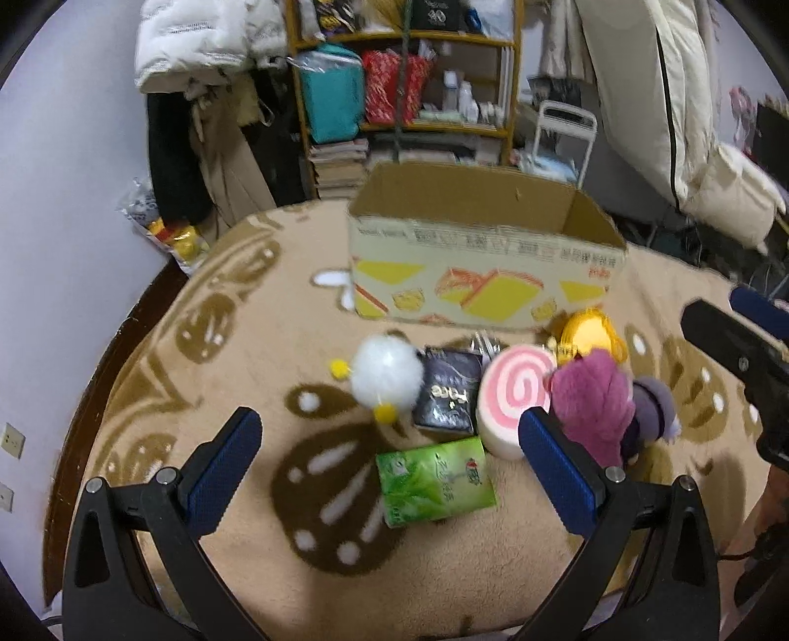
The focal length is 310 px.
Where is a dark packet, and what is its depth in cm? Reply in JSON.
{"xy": [448, 395], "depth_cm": 22.0}
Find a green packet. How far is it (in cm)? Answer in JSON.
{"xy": [436, 481], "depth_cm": 17.9}
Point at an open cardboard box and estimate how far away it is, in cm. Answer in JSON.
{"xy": [485, 276], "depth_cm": 24.1}
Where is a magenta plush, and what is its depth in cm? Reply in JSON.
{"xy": [593, 405], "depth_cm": 15.3}
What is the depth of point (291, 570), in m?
0.16
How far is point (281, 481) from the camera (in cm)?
19.9
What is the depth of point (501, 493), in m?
0.19
